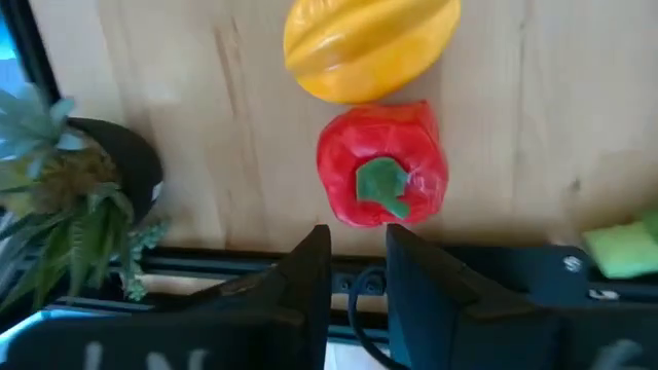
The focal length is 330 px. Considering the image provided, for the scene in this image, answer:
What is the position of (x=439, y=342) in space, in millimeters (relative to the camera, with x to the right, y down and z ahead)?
(23, 33, 68)

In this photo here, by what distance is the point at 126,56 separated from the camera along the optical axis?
0.884 feet

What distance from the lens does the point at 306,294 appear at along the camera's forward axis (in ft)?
0.20

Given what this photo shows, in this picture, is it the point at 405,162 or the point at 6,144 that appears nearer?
the point at 405,162

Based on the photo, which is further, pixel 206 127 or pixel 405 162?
pixel 206 127

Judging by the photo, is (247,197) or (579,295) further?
(247,197)

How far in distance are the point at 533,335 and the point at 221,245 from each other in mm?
288

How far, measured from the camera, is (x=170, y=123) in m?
0.28

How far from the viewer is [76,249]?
0.20 m

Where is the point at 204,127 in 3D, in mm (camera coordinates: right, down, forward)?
(-102, -46, 273)

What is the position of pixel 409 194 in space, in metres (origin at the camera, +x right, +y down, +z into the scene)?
(0.040, 0.005, 0.163)

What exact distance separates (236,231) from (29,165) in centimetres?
14.7

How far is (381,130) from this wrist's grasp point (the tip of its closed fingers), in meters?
0.07

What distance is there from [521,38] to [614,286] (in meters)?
0.16

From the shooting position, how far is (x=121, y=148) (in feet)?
0.79

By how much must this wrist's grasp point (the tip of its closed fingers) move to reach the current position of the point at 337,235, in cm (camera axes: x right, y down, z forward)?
(-0.3, 2.2, 15.2)

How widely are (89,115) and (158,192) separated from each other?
0.10 metres

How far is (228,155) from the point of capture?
0.27 metres

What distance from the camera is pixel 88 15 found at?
26.7cm

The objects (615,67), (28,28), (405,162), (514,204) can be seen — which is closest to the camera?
(405,162)

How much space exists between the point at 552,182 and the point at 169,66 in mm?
294

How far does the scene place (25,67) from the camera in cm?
27.8

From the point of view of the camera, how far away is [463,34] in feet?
0.67

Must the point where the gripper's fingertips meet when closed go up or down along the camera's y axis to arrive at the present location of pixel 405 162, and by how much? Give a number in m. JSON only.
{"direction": "up", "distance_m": 0.029}

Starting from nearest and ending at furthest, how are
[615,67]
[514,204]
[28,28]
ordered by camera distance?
[615,67] → [514,204] → [28,28]

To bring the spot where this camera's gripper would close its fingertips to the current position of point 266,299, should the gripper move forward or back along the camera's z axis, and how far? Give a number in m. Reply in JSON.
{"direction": "back", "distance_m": 0.049}
